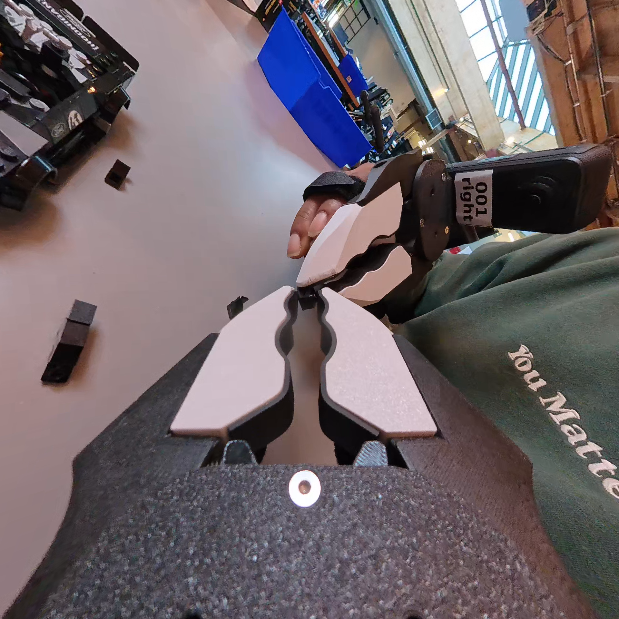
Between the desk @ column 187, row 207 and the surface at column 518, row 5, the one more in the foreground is the desk @ column 187, row 207.
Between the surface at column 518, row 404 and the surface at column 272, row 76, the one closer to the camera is the surface at column 518, row 404.
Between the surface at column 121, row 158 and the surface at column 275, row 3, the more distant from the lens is the surface at column 275, row 3.
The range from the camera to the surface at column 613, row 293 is 21.4 cm.
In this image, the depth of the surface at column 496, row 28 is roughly 433.4 cm.
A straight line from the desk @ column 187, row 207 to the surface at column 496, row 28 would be 697.3 cm long.
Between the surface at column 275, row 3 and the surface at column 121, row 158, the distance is 107.0 cm.
